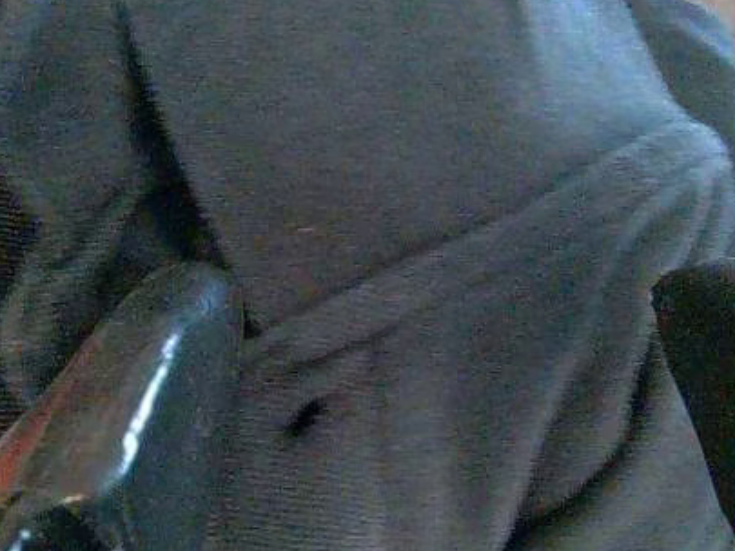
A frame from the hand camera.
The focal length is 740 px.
[INFO] closest between pixel [541, 171] and pixel [20, 486]: Pixel [20, 486]
[INFO] pixel [198, 28] distance to camera: 0.103 m
[INFO] estimated depth of pixel [162, 220]: 0.104 m
[INFO] pixel [652, 318] depth: 0.120 m
[INFO] closest between pixel [708, 87] and pixel [556, 133]: Pixel [556, 133]
[INFO] pixel [541, 171] to pixel [652, 318] straight line: 0.031 m
